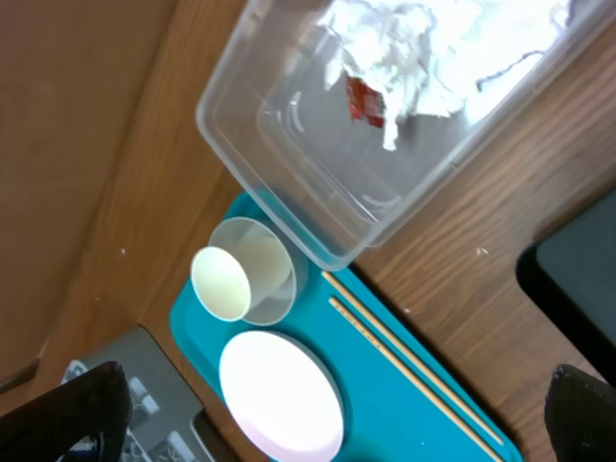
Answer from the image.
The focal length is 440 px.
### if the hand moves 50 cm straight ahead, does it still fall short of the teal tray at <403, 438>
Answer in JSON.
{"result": false}

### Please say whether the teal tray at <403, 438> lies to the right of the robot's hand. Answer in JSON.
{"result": true}

